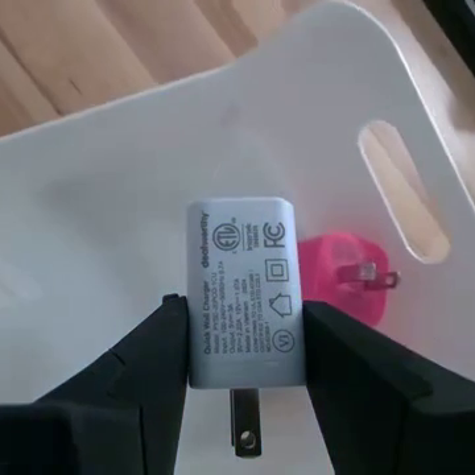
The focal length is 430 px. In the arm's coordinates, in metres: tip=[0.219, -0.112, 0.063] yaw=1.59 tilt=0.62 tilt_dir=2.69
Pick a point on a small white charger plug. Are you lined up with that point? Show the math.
Small white charger plug: at (243, 285)
Where the gripper would land if lowered straight down: (249, 312)
Error right in the picture ~ -0.006 m
Error up in the picture ~ 0.006 m
Picture right, in the arm's axes = (cos(yaw), sin(yaw)) = (cos(1.59), sin(1.59)) = (-0.019, 1.000)
Picture up, in the arm's axes = (-sin(yaw), cos(yaw)) = (-1.000, -0.019)
Move = error right * picture right + error up * picture up = -0.006 * (-0.019, 1.000) + 0.006 * (-1.000, -0.019) = (-0.006, -0.006) m
New position = tip + move = (0.219, -0.112) + (-0.006, -0.006) = (0.213, -0.118) m
Distance to move = sqrt((-0.006)**2 + (-0.006)**2) = 0.008 m
Lined up (within 0.02 m)? 0.008 < 0.02, so yes
